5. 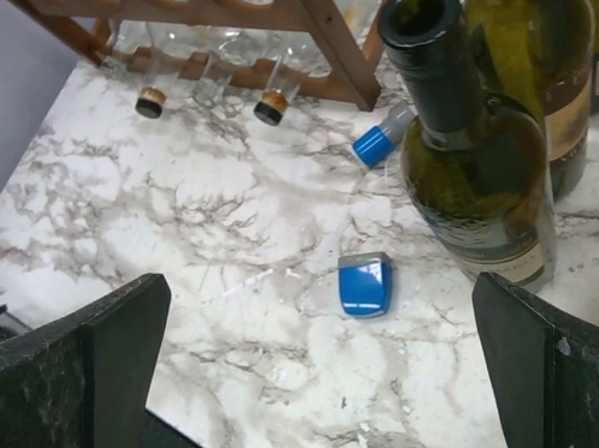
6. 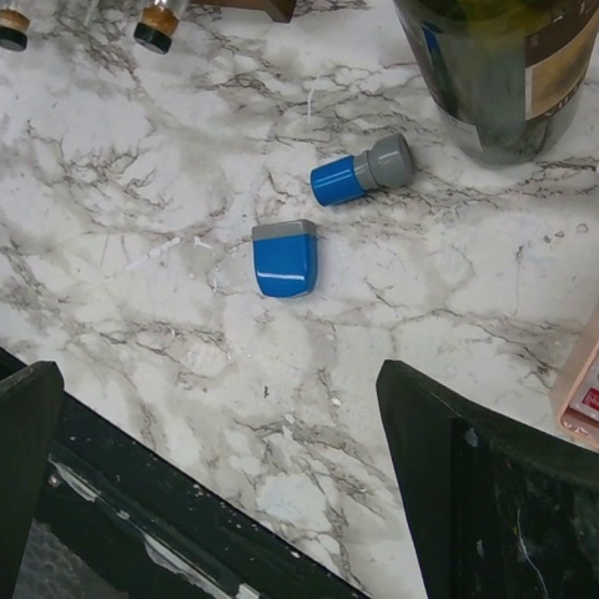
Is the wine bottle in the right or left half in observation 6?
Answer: right
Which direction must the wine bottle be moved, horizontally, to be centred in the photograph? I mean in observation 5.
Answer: left
